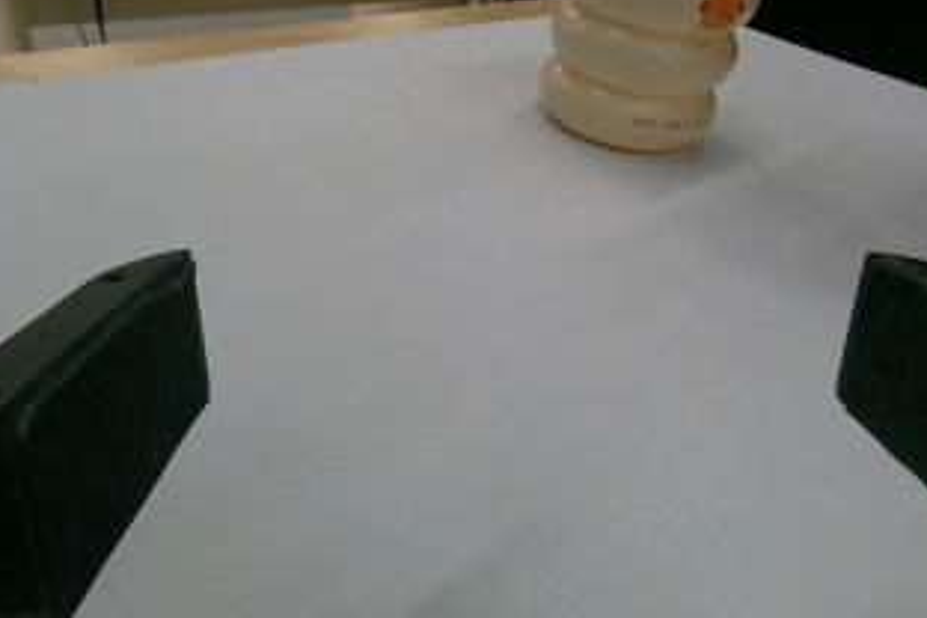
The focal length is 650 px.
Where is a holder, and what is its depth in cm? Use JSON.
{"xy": [646, 40], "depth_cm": 31.8}
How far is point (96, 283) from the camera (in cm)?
8.0
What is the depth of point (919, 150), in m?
0.413
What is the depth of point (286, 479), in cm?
17.0
